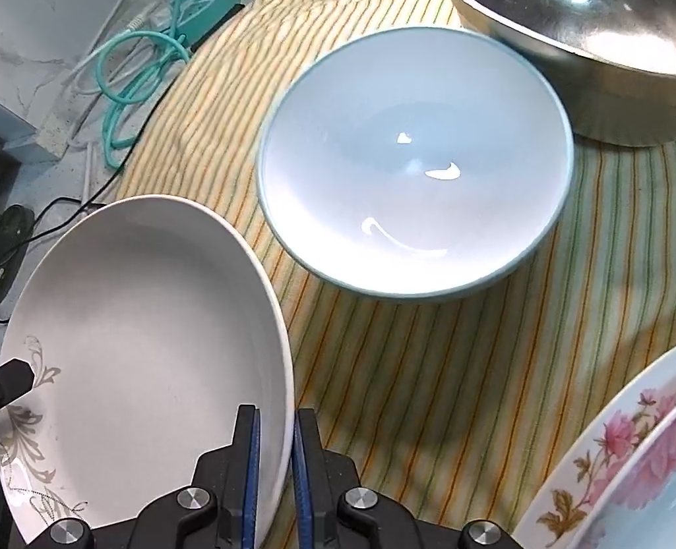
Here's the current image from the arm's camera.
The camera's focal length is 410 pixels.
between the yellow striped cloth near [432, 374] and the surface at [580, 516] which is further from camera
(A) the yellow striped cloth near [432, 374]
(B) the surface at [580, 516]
(A) the yellow striped cloth near [432, 374]
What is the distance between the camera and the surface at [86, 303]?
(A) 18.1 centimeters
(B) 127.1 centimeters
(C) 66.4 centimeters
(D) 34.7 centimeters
(A) 18.1 centimeters
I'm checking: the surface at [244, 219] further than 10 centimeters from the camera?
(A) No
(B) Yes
(B) Yes
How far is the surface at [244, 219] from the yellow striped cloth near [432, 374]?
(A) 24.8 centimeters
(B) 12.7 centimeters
(B) 12.7 centimeters
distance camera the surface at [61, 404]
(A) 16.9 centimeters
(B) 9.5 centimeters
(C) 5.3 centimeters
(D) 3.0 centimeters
(A) 16.9 centimeters
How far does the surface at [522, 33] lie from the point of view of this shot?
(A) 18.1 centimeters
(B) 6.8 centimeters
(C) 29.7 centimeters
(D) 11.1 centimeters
(D) 11.1 centimeters
